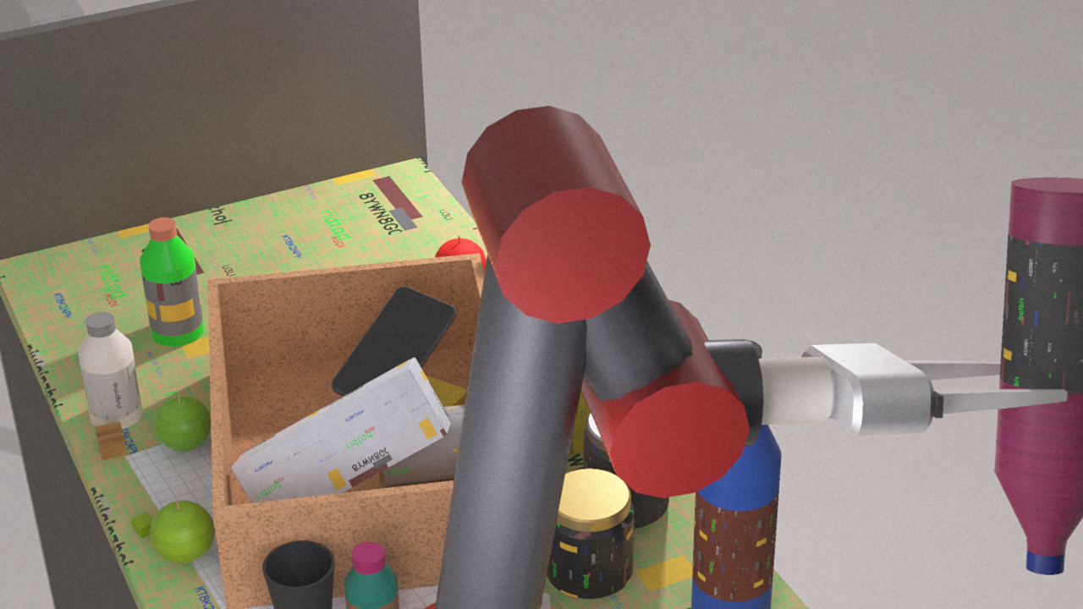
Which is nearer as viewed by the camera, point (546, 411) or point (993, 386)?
point (546, 411)

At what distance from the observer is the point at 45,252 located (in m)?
2.373

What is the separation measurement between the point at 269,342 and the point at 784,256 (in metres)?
2.108

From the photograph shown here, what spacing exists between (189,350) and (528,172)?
40.08 inches

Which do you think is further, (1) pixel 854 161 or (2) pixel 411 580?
(1) pixel 854 161

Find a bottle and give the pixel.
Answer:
(109, 373)

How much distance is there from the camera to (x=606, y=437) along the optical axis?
4.598 ft

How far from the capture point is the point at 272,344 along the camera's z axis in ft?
7.027

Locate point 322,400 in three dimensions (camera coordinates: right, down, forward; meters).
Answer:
(-0.240, 0.106, 2.103)

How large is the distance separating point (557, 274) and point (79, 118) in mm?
1200

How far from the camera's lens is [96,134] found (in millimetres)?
2330

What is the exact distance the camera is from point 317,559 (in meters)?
1.792

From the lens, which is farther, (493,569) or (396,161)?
(396,161)

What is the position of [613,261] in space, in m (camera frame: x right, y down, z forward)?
(0.048, -0.029, 1.277)

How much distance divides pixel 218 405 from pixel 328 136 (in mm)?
656

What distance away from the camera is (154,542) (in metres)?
1.867

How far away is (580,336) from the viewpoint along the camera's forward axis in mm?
1337

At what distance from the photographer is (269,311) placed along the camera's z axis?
83.34 inches
